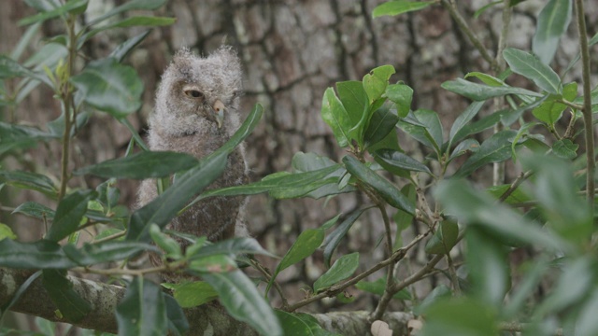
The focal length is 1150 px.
width check, the pointed green leaf at (x=141, y=165) vs 1 cm: is it wider
Write 1 for yes and 0 for no. Answer: 1
Order the green leaf at (x=492, y=216) and the pointed green leaf at (x=141, y=165) by distance to the camera: which is closest? Answer: the green leaf
dist the green leaf at (x=492, y=216) to the pointed green leaf at (x=141, y=165)? Answer: 30.3 cm
Work out how long the green leaf at (x=492, y=216) is. Answer: 9.3 cm
Let me know the length of the pointed green leaf at (x=141, y=165). Answer: 9.7 cm
